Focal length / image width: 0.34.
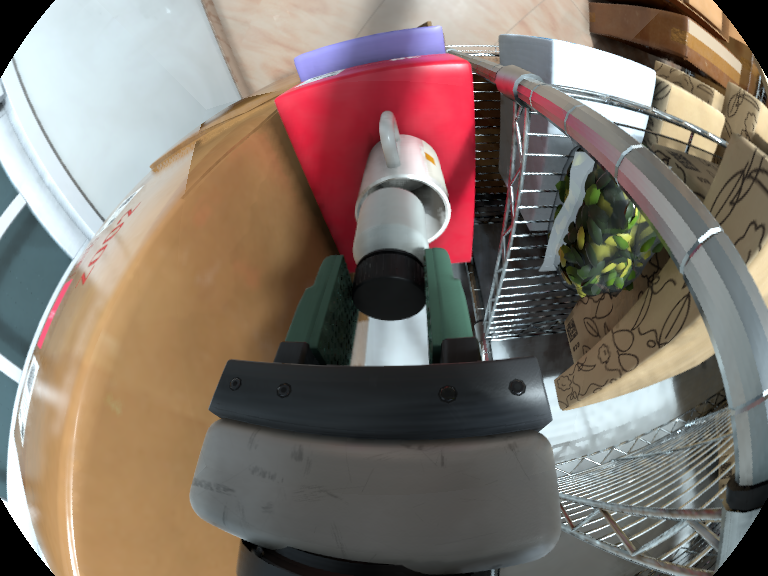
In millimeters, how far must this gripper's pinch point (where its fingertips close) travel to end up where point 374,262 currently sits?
14

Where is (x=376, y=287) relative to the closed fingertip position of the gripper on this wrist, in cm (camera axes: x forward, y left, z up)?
(-1.0, 0.6, -0.3)

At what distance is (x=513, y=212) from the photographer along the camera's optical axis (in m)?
0.26

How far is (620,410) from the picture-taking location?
37.2cm

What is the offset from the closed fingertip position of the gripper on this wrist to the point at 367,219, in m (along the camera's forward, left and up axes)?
(0.012, 0.011, 0.035)

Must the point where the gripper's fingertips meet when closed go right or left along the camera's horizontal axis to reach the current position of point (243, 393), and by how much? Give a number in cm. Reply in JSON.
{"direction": "left", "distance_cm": 4.3}

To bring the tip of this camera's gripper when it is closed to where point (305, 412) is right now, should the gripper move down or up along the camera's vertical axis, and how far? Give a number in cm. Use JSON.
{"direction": "down", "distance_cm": 3.5}

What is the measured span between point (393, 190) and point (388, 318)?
0.08 meters

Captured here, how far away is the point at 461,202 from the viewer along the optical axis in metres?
0.31

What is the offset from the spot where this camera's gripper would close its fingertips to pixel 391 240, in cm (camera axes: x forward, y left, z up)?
(0.0, -0.1, 2.1)

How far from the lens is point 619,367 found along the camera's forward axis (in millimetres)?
194

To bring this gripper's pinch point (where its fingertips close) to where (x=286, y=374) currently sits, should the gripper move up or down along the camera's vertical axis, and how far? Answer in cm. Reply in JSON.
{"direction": "down", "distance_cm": 2.8}

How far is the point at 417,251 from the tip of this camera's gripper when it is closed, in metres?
0.02

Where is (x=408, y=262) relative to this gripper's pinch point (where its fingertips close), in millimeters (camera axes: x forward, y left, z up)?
(-9, -9, 9)

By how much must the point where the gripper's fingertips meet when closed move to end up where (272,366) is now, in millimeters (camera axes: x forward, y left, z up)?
(-60, 35, -27)

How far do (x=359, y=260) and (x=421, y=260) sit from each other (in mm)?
33

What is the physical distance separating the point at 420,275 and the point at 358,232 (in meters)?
0.04

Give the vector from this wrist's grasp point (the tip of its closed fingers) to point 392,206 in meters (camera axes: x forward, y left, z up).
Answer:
(0.012, -0.002, 0.042)

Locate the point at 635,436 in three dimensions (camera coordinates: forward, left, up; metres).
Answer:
(0.323, -0.557, -0.329)

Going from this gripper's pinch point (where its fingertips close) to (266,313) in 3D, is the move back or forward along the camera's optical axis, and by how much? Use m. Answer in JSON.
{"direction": "forward", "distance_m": 0.088}
